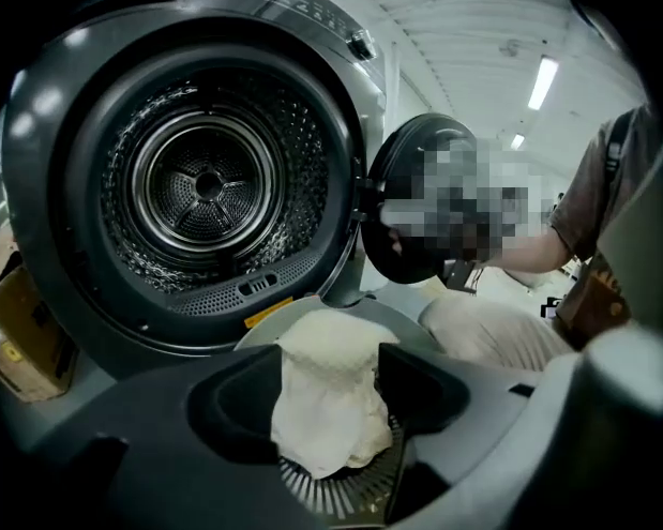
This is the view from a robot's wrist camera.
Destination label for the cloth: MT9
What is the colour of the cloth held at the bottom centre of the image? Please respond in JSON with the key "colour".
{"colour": "white"}
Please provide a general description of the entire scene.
The photograph shows a front-loading laundry machine with its round door open and its perforated metal interior exposed. A gripper in the foreground is holding a piece of cloth, while a person, partly obscured by pixelation, is positioned to the right near the open door. Ceiling lights are visible in the background, and a cardboard box stands at the left.
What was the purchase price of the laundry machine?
The photograph cannot show its price.
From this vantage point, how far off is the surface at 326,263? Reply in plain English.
I'd say 35.7 cm.
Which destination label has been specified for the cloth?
MT9
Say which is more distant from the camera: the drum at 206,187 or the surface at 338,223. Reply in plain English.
That's the drum at 206,187.
